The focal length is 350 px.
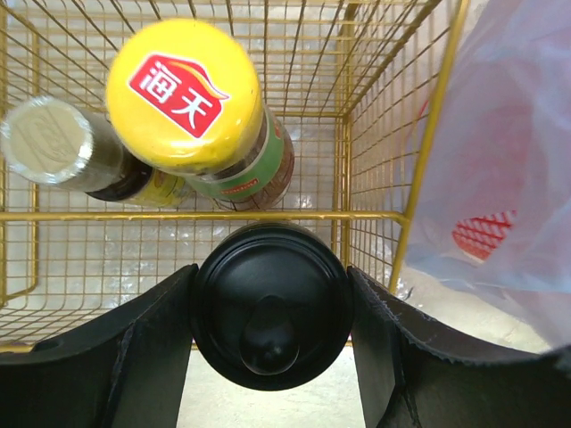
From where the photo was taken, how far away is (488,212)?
0.369 ft

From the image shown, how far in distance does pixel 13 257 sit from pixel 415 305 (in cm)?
34.9

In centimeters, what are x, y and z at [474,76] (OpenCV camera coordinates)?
(5.8, -4.5, 10.9)

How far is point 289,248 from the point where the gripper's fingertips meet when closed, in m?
0.024

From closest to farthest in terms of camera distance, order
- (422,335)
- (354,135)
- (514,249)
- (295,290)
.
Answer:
(422,335) → (514,249) → (295,290) → (354,135)

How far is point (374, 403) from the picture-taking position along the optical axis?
0.331 ft

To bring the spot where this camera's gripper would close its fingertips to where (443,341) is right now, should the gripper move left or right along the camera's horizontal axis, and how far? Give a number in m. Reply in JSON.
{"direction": "right", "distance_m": 0.041}

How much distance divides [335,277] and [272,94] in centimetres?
21.2

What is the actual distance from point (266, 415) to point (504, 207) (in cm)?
28.3

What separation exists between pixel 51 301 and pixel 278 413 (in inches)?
8.59

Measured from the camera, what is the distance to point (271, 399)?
1.001 feet

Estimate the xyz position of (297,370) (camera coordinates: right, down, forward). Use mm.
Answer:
(2, 59, 133)

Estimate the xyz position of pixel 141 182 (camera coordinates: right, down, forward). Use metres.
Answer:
(-0.064, -0.015, 0.148)

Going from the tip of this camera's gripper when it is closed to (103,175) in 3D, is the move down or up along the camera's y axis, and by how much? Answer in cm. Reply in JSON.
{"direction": "up", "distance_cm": 3.9}

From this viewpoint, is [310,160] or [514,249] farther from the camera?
[310,160]

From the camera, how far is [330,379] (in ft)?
1.010

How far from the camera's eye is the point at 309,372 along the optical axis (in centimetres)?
13.4

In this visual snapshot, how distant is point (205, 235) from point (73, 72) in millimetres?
176

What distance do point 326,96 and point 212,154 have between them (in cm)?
24.0

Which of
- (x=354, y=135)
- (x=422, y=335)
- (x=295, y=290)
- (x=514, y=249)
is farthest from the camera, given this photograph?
(x=354, y=135)

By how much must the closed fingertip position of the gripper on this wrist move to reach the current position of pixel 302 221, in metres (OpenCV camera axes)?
(0.017, -0.020, 0.154)

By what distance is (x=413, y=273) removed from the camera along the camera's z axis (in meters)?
0.310

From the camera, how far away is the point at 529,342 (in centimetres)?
31.8

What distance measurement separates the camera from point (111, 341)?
0.242 ft

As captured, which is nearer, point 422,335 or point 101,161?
point 422,335

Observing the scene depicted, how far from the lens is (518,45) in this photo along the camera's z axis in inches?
3.51
